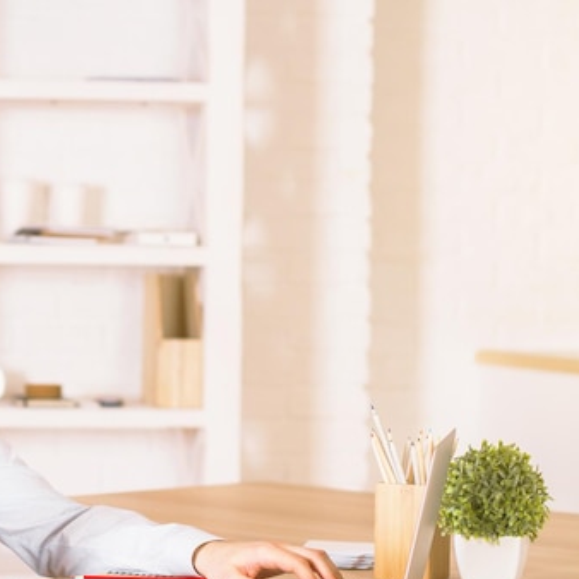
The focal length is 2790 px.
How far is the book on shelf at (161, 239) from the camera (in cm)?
646.1
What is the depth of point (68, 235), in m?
6.46
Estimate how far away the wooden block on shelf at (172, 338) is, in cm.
655.0
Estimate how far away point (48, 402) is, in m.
6.48
